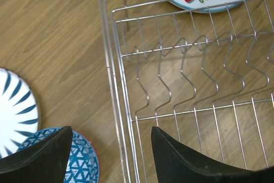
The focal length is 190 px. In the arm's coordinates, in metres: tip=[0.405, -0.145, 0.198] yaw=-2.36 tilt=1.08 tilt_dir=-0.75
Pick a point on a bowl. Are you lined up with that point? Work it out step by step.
Bowl: at (79, 167)
Spot straight below the gripper: (123, 138)
Offset right in the picture ≈ -0.066 m
Offset up in the picture ≈ -0.046 m
Picture right, in the arm's axes = (cos(yaw), sin(yaw)) = (cos(-2.36), sin(-2.36)) = (-0.710, -0.704)
Picture up, in the arm's axes = (-sin(yaw), cos(yaw)) = (0.704, -0.710)
Move = offset right × picture right + offset up × picture up = -0.066 × (-0.710, -0.704) + (-0.046) × (0.704, -0.710) = (0.014, 0.079) m
Target = tip + move = (0.405, -0.145) + (0.014, 0.079) = (0.419, -0.066) m
Length of the move = √(0.014² + 0.079²) = 0.080 m
Lined up (within 0.02 m)? 0.080 ≥ 0.02, so no
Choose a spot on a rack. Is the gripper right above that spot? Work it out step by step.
Rack: at (181, 105)
Spot straight below the gripper: (123, 138)
Offset right in the picture ≈ 0.100 m
Offset up in the picture ≈ 0.056 m
Picture right, in the arm's axes = (cos(yaw), sin(yaw)) = (cos(-2.36), sin(-2.36)) = (-0.710, -0.704)
Picture up, in the arm's axes = (-sin(yaw), cos(yaw)) = (0.704, -0.710)
Move = offset right × picture right + offset up × picture up = 0.100 × (-0.710, -0.704) + 0.056 × (0.704, -0.710) = (-0.032, -0.110) m
Target = tip + move = (0.405, -0.145) + (-0.032, -0.110) = (0.373, -0.255) m
Length of the move = √((-0.032)² + (-0.110)²) = 0.115 m
Lined up (within 0.02 m)? 0.115 ≥ 0.02, so no
